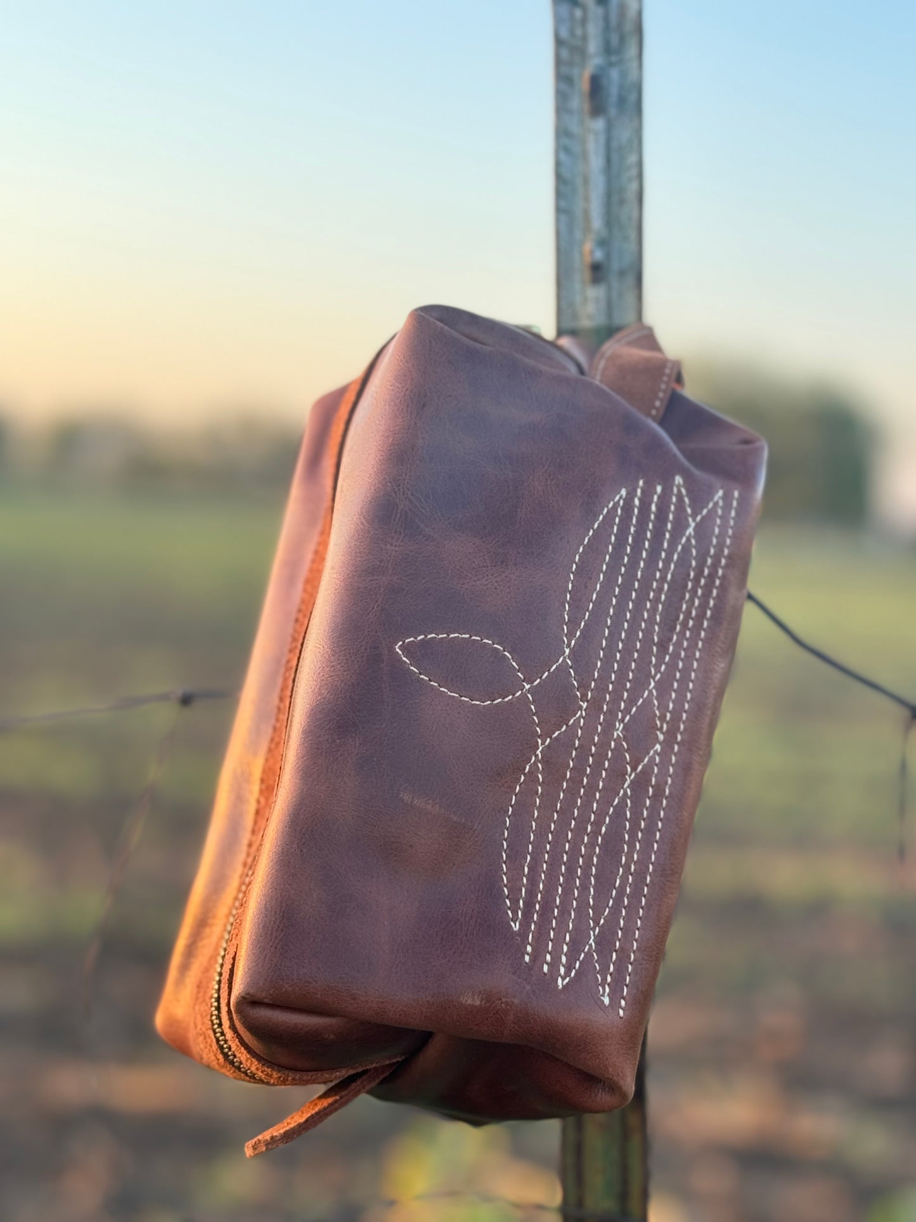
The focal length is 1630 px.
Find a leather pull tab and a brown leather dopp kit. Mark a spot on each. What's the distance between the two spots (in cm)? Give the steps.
Leather pull tab: at (319, 1108), depth ≈ 51.5 cm
Brown leather dopp kit: at (469, 728), depth ≈ 50.5 cm
Gap in the image plane ≈ 13.0 cm
Depth gap = 51.5 - 50.5 = 1.0 cm
Straight-line distance = √(gap in the image plane² + depth gap²) = √(13.0² + 1.0²) = 13.0 cm
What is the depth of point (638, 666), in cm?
52.7
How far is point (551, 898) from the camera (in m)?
0.507
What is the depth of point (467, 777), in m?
0.501
